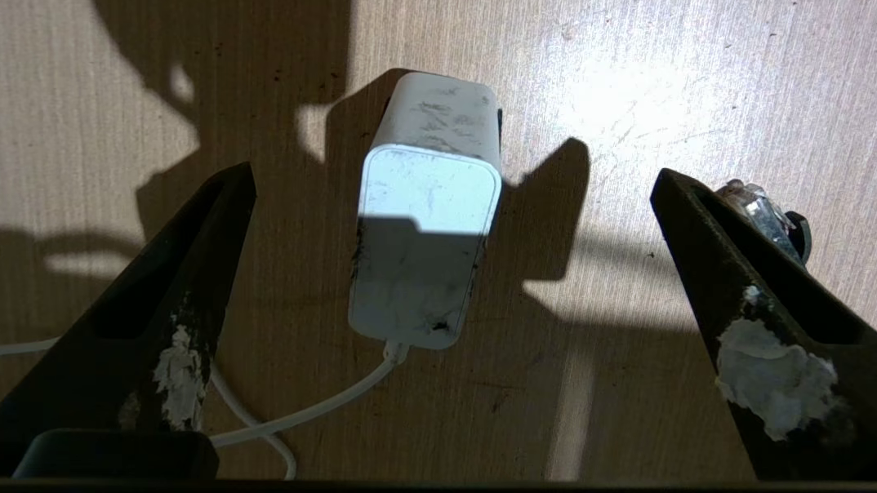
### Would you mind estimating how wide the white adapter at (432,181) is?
roughly 1.0 in

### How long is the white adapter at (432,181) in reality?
roughly 2.6 in

